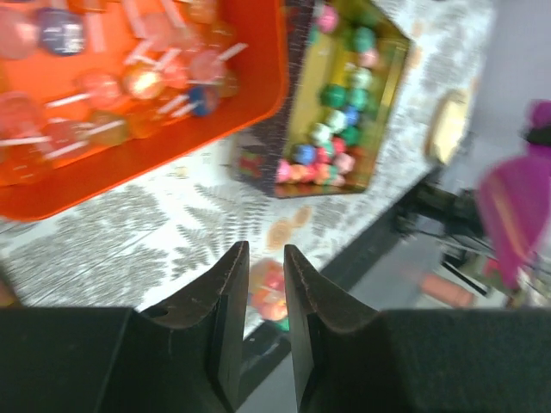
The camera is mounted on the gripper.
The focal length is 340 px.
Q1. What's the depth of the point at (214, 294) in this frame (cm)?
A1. approx. 8.7 cm

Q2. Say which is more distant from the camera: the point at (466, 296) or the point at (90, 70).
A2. the point at (466, 296)

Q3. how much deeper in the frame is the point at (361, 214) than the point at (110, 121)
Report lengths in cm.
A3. approx. 32.7 cm

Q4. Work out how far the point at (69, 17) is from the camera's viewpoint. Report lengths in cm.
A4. approx. 17.1 cm

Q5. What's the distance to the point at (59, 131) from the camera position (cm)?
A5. approx. 18.7 cm

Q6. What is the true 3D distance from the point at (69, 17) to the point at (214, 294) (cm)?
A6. approx. 17.1 cm

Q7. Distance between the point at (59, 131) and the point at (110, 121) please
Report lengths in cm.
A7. approx. 2.8 cm

